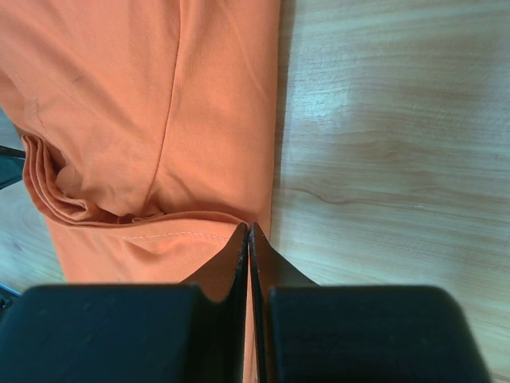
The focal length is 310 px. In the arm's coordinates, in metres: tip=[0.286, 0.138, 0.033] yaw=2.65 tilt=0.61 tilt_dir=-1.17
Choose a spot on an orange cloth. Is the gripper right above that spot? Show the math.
Orange cloth: pixel (140, 103)
Going straight down, the gripper lands at: (259, 221)
Error right in the image ≈ -0.057 m
Error up in the image ≈ 0.056 m
Image right, in the arm's axes = (cos(yaw), sin(yaw)) = (cos(2.65), sin(2.65)) = (-0.882, 0.472)
Image up, in the arm's axes = (-sin(yaw), cos(yaw)) = (-0.472, -0.882)
Move = error right · image right + error up · image up = -0.057 · (-0.882, 0.472) + 0.056 · (-0.472, -0.882) = (0.024, -0.076) m
Goal = tip + move = (0.286, 0.138) + (0.024, -0.076) = (0.310, 0.062) m
Length of the move = √(0.024² + (-0.076)²) = 0.080 m
Lined up (within 0.02 m)? 0.080 ≥ 0.02, so no
